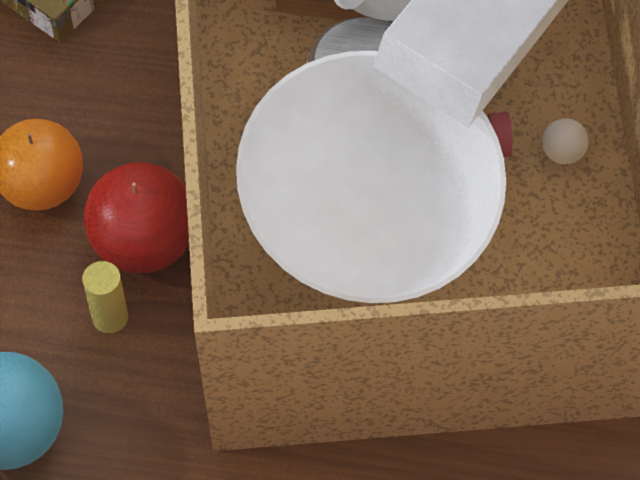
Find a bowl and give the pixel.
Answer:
[367,182]

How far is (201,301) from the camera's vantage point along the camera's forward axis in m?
1.286

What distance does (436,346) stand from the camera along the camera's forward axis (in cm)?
131.8

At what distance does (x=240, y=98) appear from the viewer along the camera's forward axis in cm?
154.9

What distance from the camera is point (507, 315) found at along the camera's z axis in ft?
4.230

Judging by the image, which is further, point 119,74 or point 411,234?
point 119,74

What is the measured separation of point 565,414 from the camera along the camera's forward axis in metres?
1.419

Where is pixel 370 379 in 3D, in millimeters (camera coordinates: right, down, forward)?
(30, 84, 1350)

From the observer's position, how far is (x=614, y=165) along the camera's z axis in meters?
1.517

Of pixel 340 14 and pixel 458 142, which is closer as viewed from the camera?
pixel 458 142

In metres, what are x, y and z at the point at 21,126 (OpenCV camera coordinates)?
(-0.197, -0.075, 1.483)

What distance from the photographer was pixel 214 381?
133.6 cm

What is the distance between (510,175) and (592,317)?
0.234 metres

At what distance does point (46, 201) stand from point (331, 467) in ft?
0.854

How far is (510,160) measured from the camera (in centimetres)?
152.0

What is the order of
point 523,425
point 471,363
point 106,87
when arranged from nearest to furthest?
1. point 471,363
2. point 523,425
3. point 106,87

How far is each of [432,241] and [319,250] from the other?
70 mm

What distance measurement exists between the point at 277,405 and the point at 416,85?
0.702 ft
